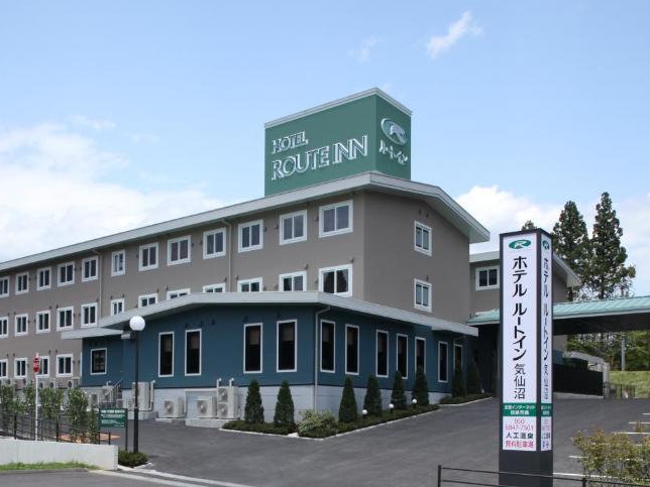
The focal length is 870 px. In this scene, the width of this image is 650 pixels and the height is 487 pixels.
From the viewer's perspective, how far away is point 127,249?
44478 millimetres

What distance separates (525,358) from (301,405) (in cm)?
1441

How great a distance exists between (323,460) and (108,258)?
85.2ft

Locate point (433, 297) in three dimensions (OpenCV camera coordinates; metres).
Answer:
(4.82, 2.44, 39.34)

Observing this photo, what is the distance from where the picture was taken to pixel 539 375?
16029 mm

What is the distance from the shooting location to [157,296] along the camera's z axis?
138 ft

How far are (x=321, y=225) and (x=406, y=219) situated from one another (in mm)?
3787

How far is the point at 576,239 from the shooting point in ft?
250

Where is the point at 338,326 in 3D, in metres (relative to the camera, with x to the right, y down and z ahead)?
(0.48, 2.94, 31.04)

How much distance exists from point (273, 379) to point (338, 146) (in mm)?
13244

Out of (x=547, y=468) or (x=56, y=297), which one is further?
(x=56, y=297)

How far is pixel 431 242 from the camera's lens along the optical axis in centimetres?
3965

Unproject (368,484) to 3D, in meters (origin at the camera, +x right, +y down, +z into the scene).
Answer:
(0.96, 5.31, 19.21)

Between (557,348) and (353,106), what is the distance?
1955 cm

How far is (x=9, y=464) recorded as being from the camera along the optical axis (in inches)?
914

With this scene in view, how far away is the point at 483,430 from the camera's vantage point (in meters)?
27.0

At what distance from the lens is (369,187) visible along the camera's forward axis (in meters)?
34.5

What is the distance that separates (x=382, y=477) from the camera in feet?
65.4

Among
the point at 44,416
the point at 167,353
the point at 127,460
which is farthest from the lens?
the point at 167,353

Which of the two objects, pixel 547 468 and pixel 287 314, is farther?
pixel 287 314

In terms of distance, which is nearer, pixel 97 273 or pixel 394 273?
pixel 394 273

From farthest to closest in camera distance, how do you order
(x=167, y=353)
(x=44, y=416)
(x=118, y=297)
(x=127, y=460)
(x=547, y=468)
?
(x=118, y=297) > (x=167, y=353) > (x=44, y=416) > (x=127, y=460) > (x=547, y=468)

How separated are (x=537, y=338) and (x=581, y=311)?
22.8 meters
